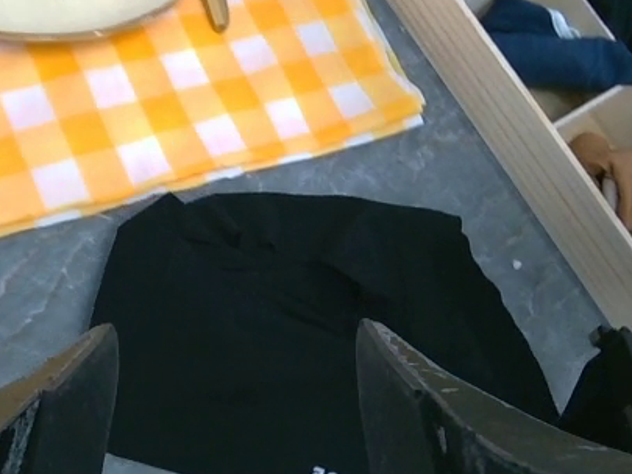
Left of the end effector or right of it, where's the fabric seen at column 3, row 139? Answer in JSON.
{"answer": "left"}

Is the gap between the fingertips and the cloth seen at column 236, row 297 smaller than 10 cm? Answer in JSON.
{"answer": false}

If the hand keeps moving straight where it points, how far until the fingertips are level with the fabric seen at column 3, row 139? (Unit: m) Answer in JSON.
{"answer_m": 0.184}

